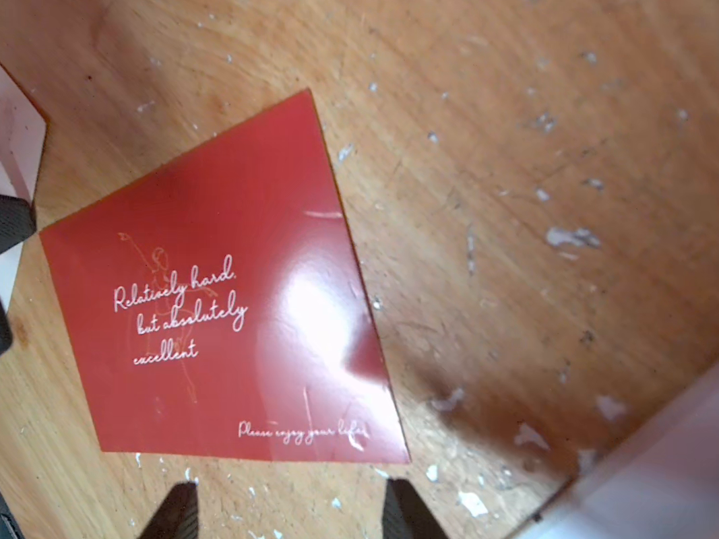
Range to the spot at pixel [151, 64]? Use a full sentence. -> The camera is separated from the spot at pixel [151, 64] by 13.5 centimetres.
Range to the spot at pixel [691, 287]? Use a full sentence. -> The camera is separated from the spot at pixel [691, 287] by 9.1 centimetres.
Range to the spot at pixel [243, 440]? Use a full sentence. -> The camera is separated from the spot at pixel [243, 440] by 14.7 centimetres.
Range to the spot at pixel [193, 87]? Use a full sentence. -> The camera is separated from the spot at pixel [193, 87] by 13.0 centimetres.
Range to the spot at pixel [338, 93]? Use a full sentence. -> The camera is separated from the spot at pixel [338, 93] by 11.1 centimetres.
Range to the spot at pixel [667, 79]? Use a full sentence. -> The camera is separated from the spot at pixel [667, 79] by 8.7 centimetres.
